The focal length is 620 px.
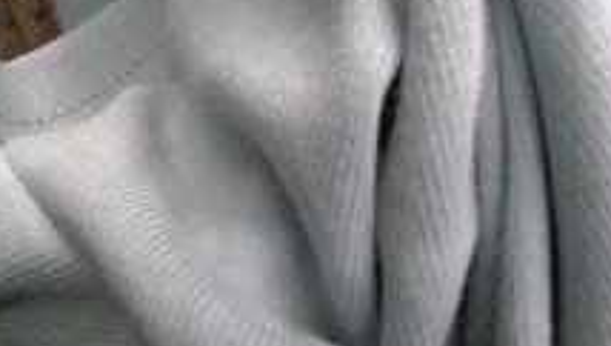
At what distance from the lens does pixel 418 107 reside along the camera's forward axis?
6.2 centimetres

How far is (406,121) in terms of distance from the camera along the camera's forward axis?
6.3 centimetres

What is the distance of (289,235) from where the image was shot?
0.069 metres

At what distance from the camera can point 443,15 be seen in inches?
2.42

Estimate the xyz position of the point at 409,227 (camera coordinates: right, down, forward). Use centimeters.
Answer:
(1.1, 0.6, 6.3)

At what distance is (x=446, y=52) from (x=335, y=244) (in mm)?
22

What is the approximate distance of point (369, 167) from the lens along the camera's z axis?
0.211ft

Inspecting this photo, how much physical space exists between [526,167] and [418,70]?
1.5cm

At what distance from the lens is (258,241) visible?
6.9cm

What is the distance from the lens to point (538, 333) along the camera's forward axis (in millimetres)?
63

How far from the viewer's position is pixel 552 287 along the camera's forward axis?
6.5cm

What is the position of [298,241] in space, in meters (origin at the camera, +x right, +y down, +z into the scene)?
(-0.001, 0.008, 0.069)

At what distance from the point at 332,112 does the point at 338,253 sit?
0.015 m

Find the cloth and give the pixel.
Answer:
(292, 207)
